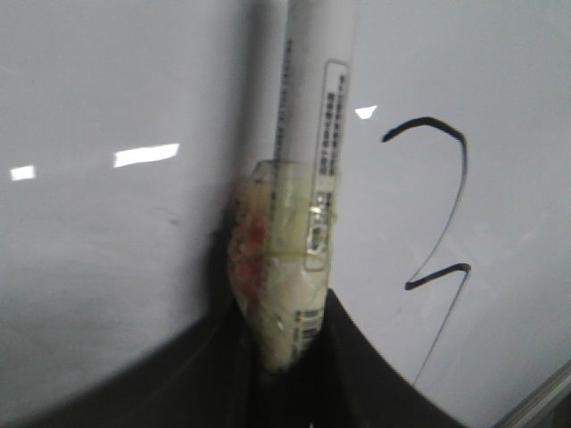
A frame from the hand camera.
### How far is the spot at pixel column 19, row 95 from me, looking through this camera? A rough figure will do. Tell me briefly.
The spot at pixel column 19, row 95 lies at roughly 8 cm from the camera.

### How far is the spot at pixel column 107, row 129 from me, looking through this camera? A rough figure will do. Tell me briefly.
The spot at pixel column 107, row 129 lies at roughly 9 cm from the camera.

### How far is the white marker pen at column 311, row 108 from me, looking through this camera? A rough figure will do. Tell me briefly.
The white marker pen at column 311, row 108 lies at roughly 8 cm from the camera.

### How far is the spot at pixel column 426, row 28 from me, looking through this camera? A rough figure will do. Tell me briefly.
The spot at pixel column 426, row 28 lies at roughly 14 cm from the camera.

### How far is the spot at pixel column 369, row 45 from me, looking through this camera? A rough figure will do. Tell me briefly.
The spot at pixel column 369, row 45 lies at roughly 13 cm from the camera.

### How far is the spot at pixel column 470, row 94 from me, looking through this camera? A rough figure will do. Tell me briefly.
The spot at pixel column 470, row 94 lies at roughly 16 cm from the camera.

